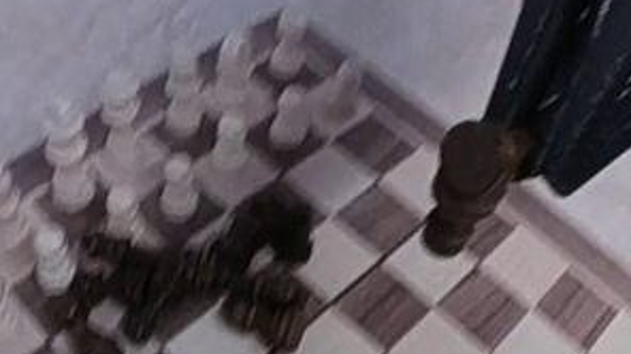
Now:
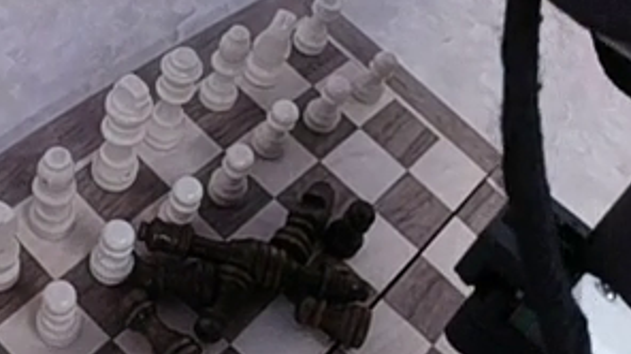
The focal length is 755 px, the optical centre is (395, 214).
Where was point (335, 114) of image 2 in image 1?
[300, 129]
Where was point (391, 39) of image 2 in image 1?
[393, 61]
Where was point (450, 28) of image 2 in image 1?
[463, 46]
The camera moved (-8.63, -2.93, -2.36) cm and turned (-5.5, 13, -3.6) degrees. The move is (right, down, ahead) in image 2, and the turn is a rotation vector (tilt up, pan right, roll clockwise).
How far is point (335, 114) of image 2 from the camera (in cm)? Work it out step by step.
In image 1: (300, 129)
Lens distortion: small
With the camera's turn undone = (300, 129) rotated by (5.5, -13, 3.6) degrees = (123, 35)
Disparity in x = 123 − 335 = -212 px
Pixels from centre = 123 − 395 = -272 px
Depth = (focal length × move right − pixels from centre × move ahead) / disparity = (755 × (-8.63) − (-272) × (-2.36)) / (-212) = (-6515.65 − 641.92) / (-212) = -7157.57 / (-212) = 33.8 cm
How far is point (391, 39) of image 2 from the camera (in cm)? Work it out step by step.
In image 1: (393, 61)
Lens distortion: small
With the camera's turn undone = (393, 61) rotated by (5.5, -13, 3.6) degrees = (229, -27)
Disparity in x = 229 − 391 = -162 px
Pixels from centre = 229 − 395 = -166 px
Depth = (focal length × move right − pixels from centre × move ahead) / disparity = (755 × (-8.63) − (-166) × (-2.36)) / (-162) = (-6515.65 − 391.76) / (-162) = -6907.41 / (-162) = 42.6 cm
